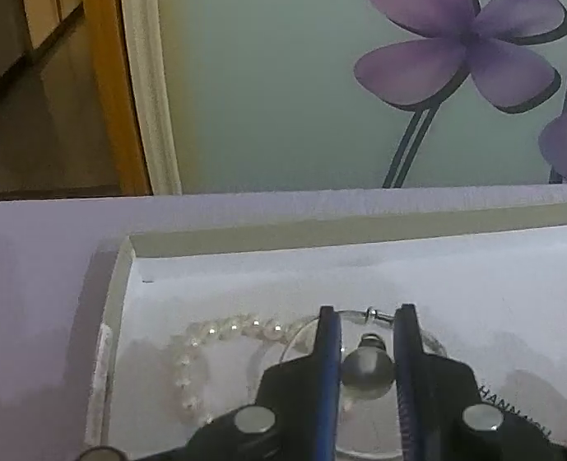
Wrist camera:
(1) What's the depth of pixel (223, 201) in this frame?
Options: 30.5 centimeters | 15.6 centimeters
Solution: 30.5 centimeters
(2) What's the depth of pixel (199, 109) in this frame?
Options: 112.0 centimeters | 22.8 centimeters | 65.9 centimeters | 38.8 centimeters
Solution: 65.9 centimeters
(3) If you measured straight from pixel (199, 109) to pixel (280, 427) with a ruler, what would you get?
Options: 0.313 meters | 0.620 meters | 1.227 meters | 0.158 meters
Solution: 0.620 meters
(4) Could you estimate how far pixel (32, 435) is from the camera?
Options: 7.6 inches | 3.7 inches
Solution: 7.6 inches
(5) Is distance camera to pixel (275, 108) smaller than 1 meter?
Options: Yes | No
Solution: Yes
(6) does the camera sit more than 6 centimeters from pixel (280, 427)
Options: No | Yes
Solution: Yes
